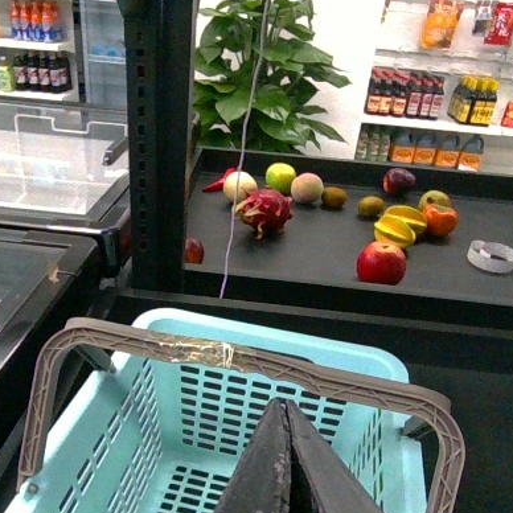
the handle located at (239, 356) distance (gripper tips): 22.9 cm.
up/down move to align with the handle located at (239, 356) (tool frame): Down 11.8 cm.
